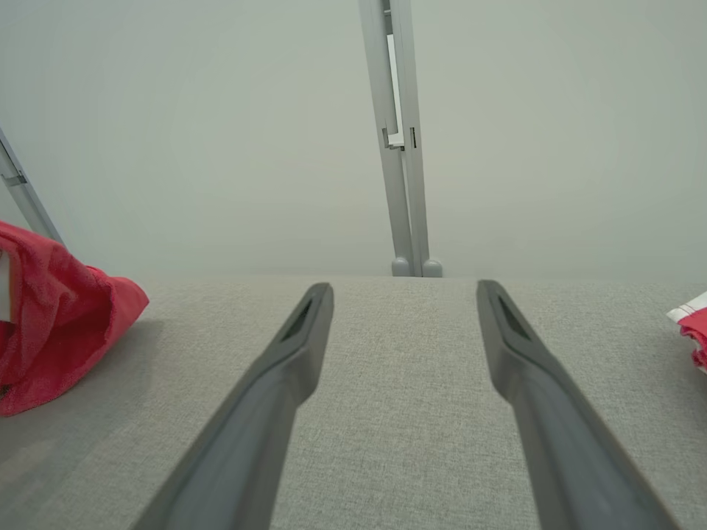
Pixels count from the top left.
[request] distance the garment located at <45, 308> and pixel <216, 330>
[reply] 14.4 cm
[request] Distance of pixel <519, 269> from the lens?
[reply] Around 66.9 cm.
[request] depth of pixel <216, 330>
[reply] Its depth is about 40.4 cm.
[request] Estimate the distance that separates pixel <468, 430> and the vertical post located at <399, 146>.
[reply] About 52.5 cm.
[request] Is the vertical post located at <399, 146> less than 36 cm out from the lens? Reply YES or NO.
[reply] NO
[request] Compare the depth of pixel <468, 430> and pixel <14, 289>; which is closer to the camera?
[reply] Pixel <468, 430> is in front.
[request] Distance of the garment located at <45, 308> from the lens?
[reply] Looks like 34.2 cm.
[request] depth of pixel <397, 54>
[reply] 57.6 cm or so.
